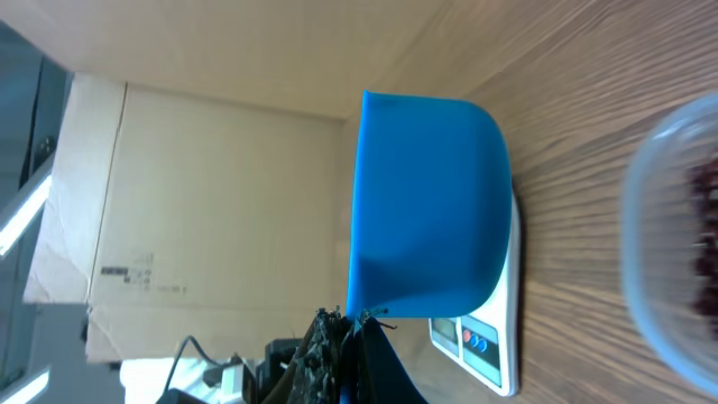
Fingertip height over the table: 21.2 cm
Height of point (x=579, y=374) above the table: 0.0 cm
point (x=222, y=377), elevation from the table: 25.9 cm
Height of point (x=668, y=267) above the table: 6.1 cm
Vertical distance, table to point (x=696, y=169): 5.8 cm
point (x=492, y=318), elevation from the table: 2.2 cm
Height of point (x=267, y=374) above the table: 21.0 cm
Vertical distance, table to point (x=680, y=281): 5.7 cm
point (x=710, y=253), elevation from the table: 4.3 cm
